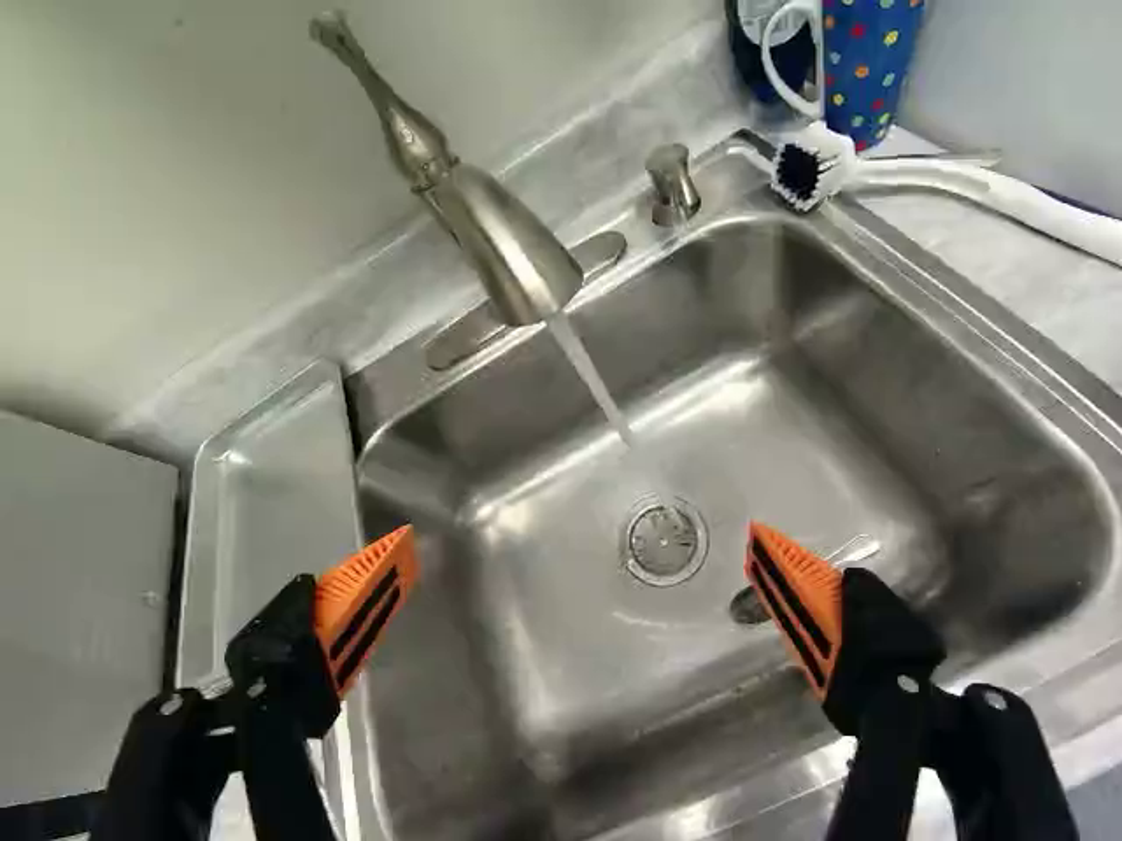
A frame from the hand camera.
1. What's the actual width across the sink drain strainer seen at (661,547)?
Roughly 104 mm
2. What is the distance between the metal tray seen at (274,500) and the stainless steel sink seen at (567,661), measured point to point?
Roughly 389 mm
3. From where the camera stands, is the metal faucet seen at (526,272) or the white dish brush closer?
The metal faucet
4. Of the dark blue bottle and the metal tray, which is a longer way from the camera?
The metal tray
